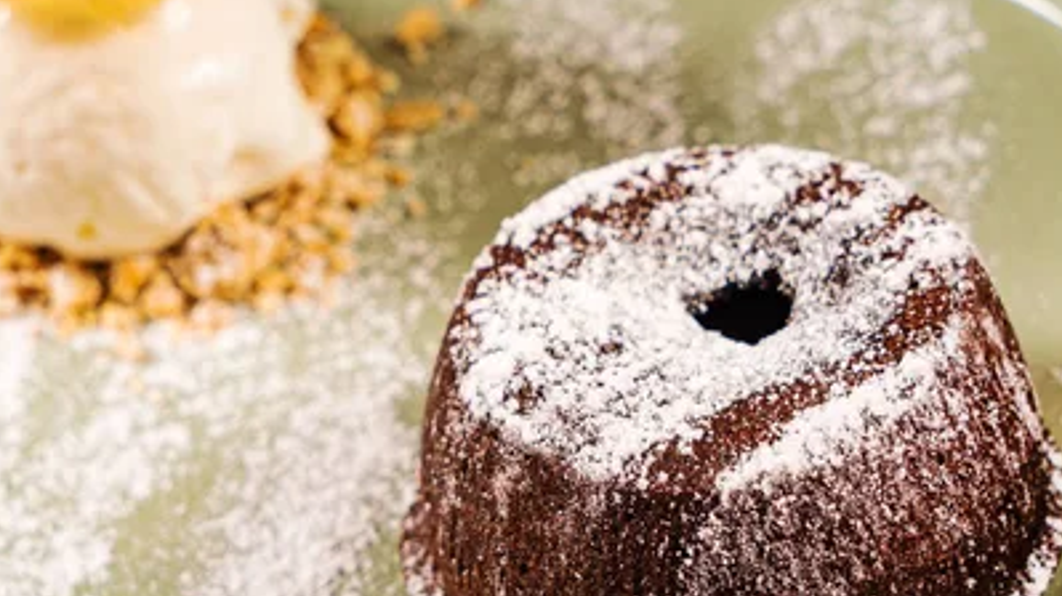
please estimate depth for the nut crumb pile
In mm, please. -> 401 mm
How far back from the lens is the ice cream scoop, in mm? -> 391 mm
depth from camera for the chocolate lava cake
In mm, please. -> 317 mm
